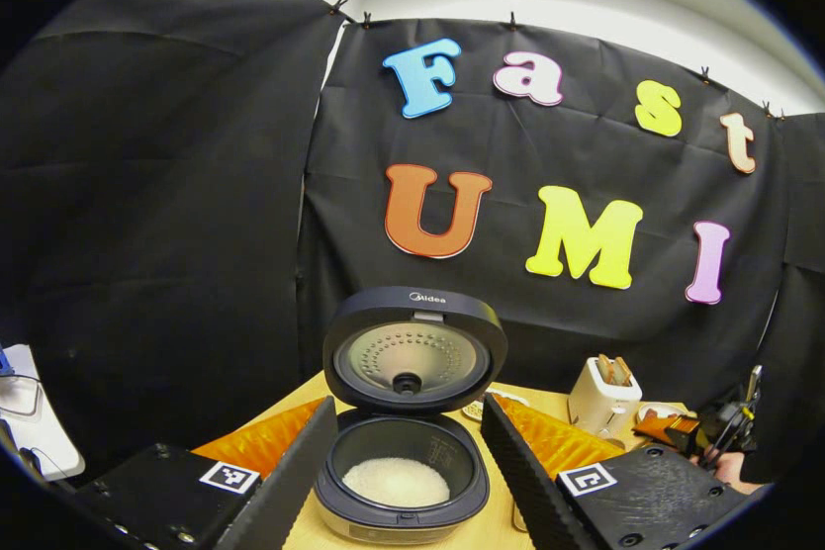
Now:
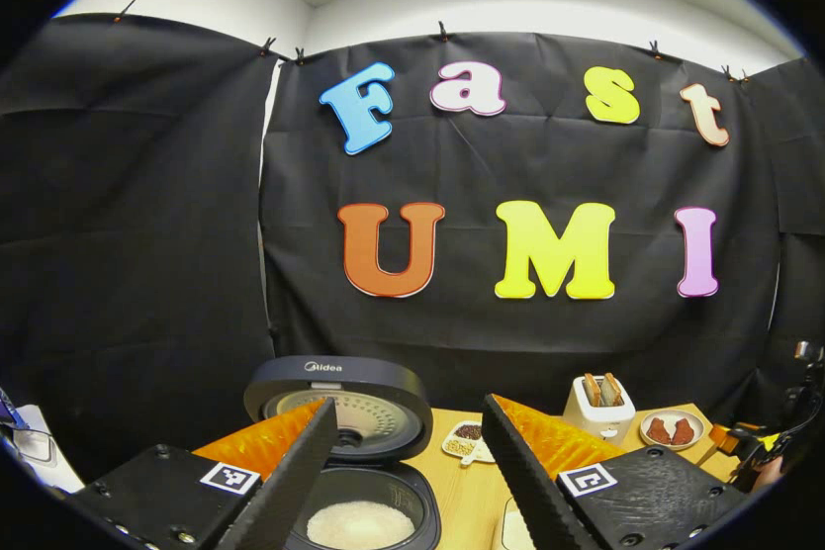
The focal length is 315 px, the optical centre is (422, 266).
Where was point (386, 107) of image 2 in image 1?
[448, 80]
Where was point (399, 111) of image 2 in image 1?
[460, 86]
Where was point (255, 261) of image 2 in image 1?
[294, 206]
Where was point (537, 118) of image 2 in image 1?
[589, 115]
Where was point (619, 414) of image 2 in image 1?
[628, 394]
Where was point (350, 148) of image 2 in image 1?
[408, 112]
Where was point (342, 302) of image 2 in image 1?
[376, 255]
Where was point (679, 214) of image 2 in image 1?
[698, 225]
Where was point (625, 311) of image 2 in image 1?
[637, 303]
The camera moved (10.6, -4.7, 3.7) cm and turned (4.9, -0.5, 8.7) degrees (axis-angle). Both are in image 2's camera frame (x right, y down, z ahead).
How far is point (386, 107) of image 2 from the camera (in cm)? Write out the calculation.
Same point in image 1: (448, 80)
Lens distortion: too large to triangulate
Depth ≈ 83.8 cm
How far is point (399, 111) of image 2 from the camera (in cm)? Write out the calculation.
Same point in image 1: (460, 86)
Lens distortion: too large to triangulate
Depth ≈ 83.3 cm
